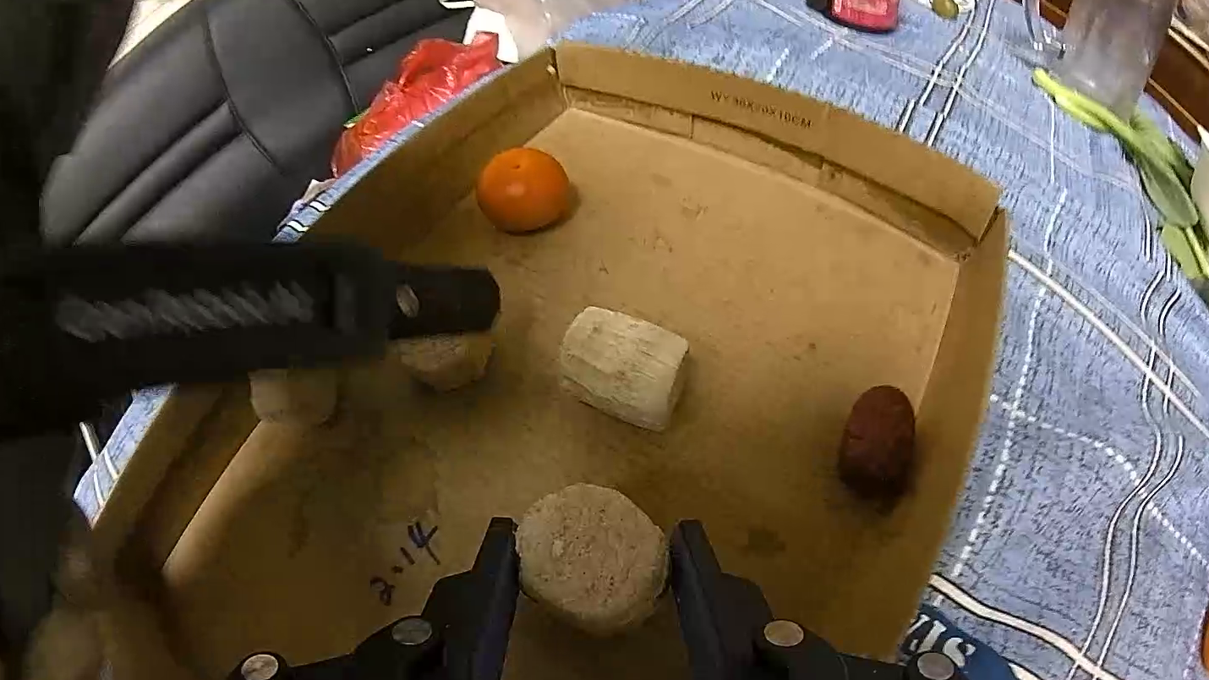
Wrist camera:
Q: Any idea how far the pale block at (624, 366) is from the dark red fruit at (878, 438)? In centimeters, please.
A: Roughly 6.9 cm
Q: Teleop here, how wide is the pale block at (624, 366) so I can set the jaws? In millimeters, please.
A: Roughly 33 mm
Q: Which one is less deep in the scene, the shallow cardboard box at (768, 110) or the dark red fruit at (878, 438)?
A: The dark red fruit
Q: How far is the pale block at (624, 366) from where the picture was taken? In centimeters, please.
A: Roughly 12.7 cm
